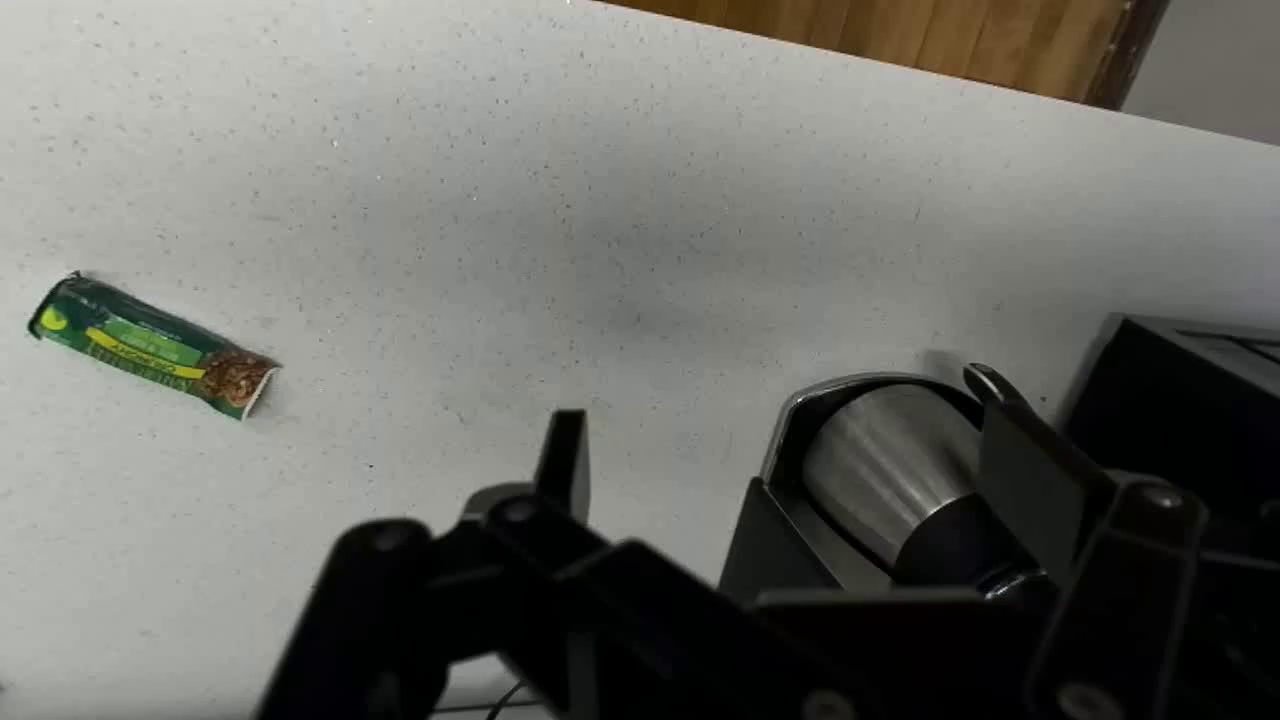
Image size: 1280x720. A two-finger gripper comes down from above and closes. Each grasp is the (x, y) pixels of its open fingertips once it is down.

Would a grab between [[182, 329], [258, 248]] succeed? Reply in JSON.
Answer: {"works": false, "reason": "finger_hits_object"}

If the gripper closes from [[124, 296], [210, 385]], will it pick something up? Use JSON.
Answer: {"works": false, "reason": "too_narrow"}

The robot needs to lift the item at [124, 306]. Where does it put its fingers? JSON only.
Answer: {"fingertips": [[134, 383], [187, 293]]}

